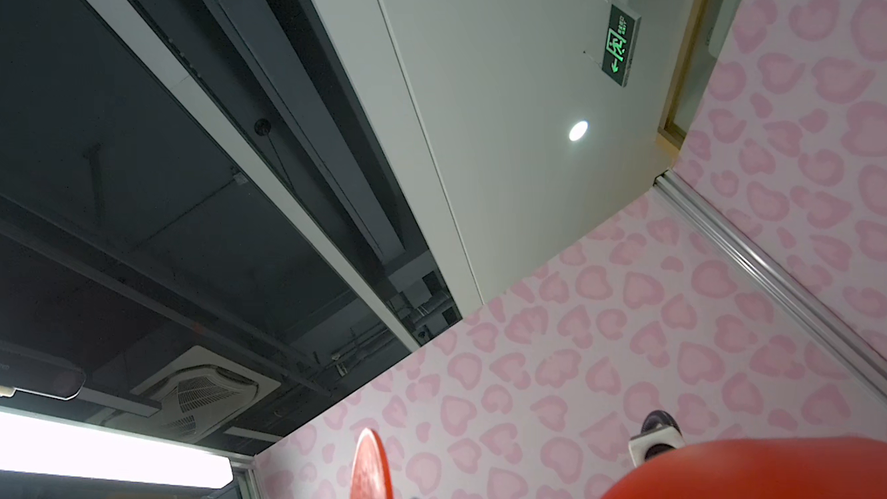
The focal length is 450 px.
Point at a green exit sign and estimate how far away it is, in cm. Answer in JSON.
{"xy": [620, 40], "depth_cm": 187.7}
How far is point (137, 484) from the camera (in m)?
0.635
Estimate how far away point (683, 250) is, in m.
0.854
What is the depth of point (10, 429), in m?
0.495
